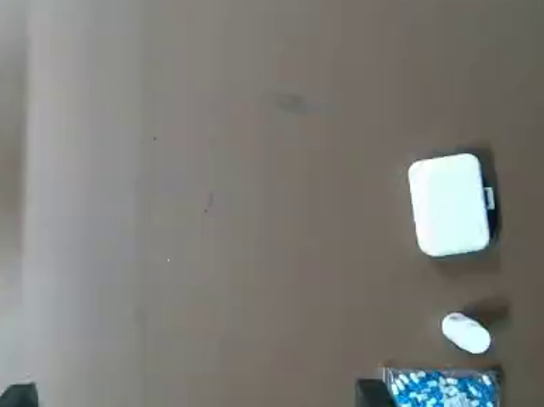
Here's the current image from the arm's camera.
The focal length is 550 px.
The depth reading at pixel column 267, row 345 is 63 cm.
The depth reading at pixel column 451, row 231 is 61 cm.
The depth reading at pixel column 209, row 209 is 62 cm.
